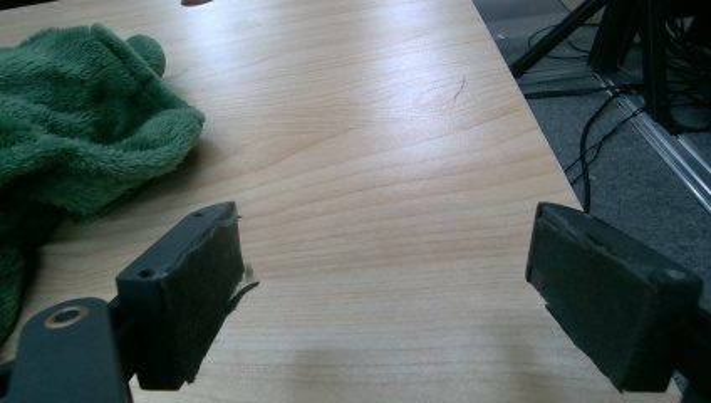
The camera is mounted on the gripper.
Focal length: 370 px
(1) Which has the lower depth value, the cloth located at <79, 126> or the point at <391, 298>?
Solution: the point at <391, 298>
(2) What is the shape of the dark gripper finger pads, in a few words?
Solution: Blocky and roughly rectangular
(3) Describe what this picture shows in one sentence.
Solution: Two dark gripper fingers are held open over a light wood-grain table with a crumpled green cloth on the left and black cables on the floor to the right.
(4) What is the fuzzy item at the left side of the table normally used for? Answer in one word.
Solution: Cleaning
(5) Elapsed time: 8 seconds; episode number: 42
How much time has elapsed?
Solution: 8 seconds
